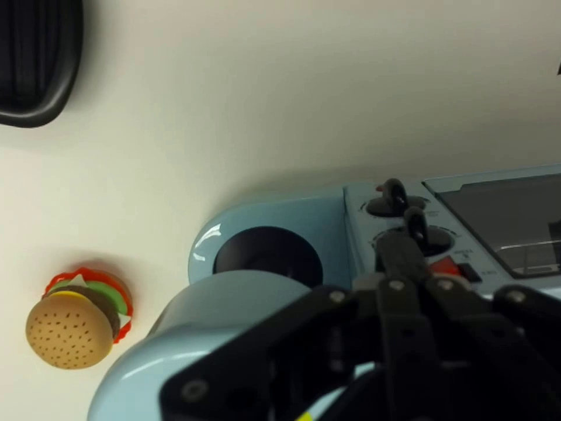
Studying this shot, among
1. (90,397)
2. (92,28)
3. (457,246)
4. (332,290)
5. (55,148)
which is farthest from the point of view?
(90,397)

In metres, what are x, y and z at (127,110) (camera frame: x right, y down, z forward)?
(-0.119, -0.079, 0.348)

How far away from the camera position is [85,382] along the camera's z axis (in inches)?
17.58

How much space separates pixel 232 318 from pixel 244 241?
159mm

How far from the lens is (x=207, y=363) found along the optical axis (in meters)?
0.096

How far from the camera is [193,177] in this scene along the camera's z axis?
0.363 metres

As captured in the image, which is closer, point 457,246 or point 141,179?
point 457,246

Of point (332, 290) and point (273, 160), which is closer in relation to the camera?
point (332, 290)

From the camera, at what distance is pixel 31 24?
331 millimetres

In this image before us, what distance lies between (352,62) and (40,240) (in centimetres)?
30.6

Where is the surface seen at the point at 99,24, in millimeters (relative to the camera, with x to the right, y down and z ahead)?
(-133, -137, 328)

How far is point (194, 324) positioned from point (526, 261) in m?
0.145

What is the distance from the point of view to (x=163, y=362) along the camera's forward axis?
6.90 inches

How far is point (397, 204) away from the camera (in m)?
0.245

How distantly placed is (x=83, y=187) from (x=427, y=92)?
0.956 feet

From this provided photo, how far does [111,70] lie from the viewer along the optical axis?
339 millimetres

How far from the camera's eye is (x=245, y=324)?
0.574 feet
